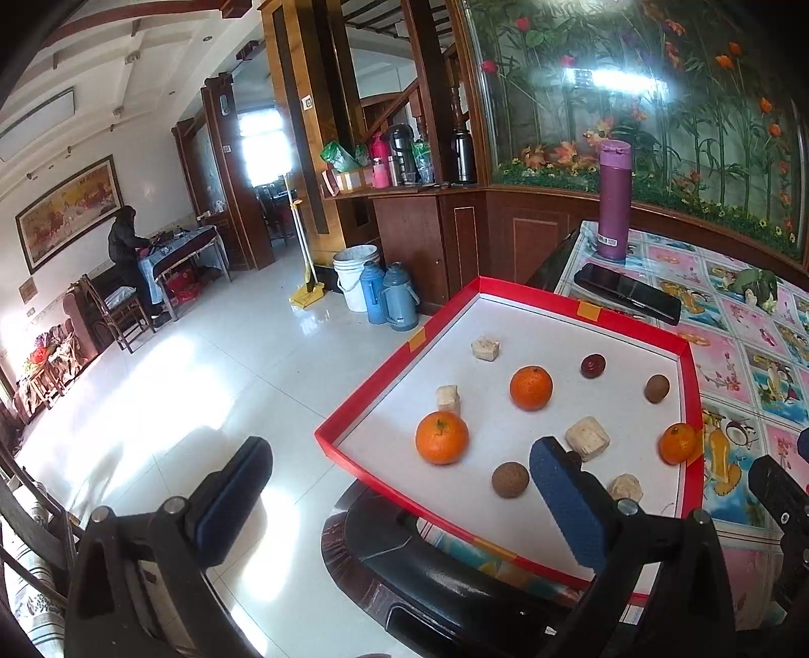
Which way would a fan aimed from the purple flask at pixel column 616, row 154 at the small orange at pixel column 442, row 435 push the air, left or right as seen by the camera?
Answer: left
Assuming the black phone at pixel column 608, row 284 and the small orange at pixel column 442, row 435 were identical in real size, which would cover fewer pixels, the black phone at pixel column 608, row 284 or the small orange at pixel column 442, row 435?
Answer: the black phone
A horizontal scan of the image sees the black phone at pixel column 608, row 284 before the small orange at pixel column 442, row 435. At which edge, right or left, does the scan finish?
Answer: left
With y measured upward from the image's bottom edge, which of the purple flask at pixel column 616, row 154 or the brown round fruit at pixel column 509, row 478 comes first when sorting by y ascending?
Answer: the brown round fruit
Say the purple flask at pixel column 616, row 154 is blown leftward. Does it drift toward the middle or the edge of the image?
Answer: the middle
